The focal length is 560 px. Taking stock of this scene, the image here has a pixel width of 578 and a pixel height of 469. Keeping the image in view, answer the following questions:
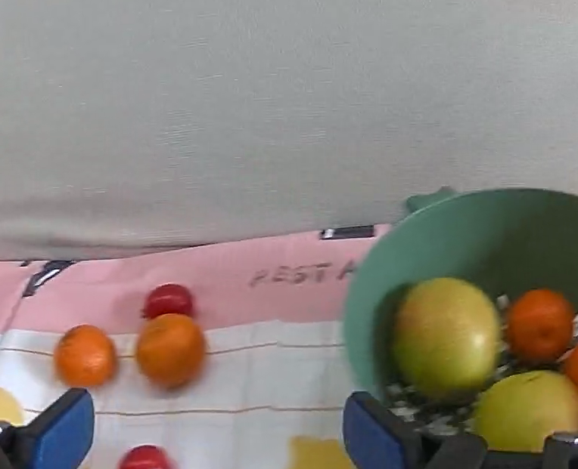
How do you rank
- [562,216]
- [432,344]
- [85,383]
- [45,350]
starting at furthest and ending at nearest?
1. [45,350]
2. [85,383]
3. [562,216]
4. [432,344]

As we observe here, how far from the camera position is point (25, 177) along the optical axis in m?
0.492

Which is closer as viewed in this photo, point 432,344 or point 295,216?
point 432,344

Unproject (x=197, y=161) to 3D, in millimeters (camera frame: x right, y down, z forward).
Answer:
(-75, -62, 468)

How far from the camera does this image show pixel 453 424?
0.300 metres

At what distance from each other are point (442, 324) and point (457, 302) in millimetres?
15

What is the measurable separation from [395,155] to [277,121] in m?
0.098

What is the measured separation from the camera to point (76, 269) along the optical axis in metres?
0.476

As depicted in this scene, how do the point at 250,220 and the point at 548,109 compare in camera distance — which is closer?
the point at 548,109

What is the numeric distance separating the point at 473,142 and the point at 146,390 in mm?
312

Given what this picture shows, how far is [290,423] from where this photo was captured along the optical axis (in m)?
0.319

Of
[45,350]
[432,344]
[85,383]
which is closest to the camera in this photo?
[432,344]

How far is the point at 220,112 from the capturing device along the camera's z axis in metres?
0.451

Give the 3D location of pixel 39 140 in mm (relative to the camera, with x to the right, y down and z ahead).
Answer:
(-224, -88, 476)

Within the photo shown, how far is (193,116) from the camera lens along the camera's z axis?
0.455 m

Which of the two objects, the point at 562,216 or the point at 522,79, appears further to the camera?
the point at 522,79

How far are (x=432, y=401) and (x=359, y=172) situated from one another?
0.212 meters

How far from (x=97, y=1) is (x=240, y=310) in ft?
0.948

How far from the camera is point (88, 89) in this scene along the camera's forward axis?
457 millimetres

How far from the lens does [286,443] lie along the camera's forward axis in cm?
30.8

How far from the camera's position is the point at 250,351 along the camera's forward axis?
365 mm

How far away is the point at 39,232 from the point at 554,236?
44.9 centimetres

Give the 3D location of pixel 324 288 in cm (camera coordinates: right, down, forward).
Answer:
(2.5, 3.8, 40.1)
